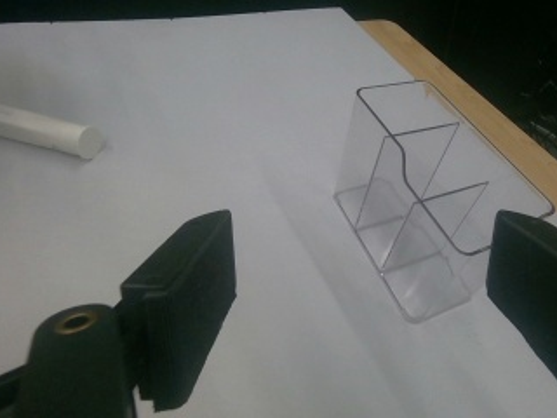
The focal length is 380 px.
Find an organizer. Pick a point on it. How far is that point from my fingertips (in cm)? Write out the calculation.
Where the fingertips would meet: pixel (352, 230), depth ~ 11.2 cm
Organizer: pixel (429, 182), depth ~ 26.9 cm
Forward = object depth - fingertip depth = 26.9 - 11.2 = 15.7 cm
Right of the fingertips ~ 6.7 cm
Down from the fingertips ~ -2.6 cm
Distance = sqrt(forward**2 + right**2 + down**2) = sqrt(15.7**2 + 6.7**2 + (-2.6)**2) = 17.3 cm
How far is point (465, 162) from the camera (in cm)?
25.0
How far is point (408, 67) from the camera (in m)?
0.529
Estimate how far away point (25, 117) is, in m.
0.298
